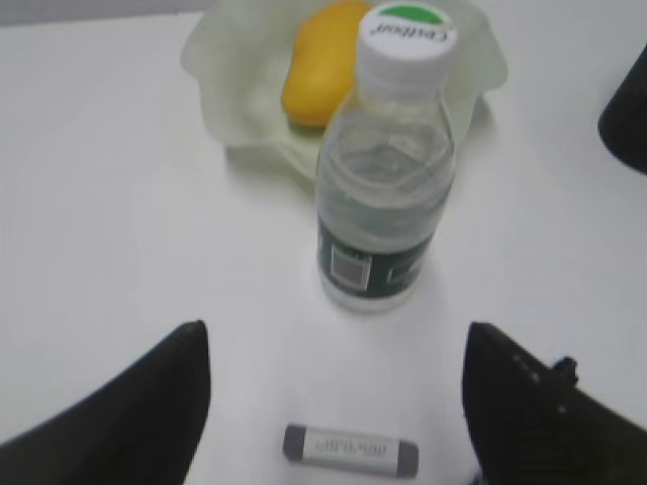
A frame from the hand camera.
Cropping slivers off the image's upper edge, which object is lost sooner, the mango or the eraser? Format: JSON Answer: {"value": "the mango"}
Picture a shutter sliding up over the image from the bottom. Which gets covered first: the mango or the eraser? Format: JSON Answer: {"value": "the eraser"}
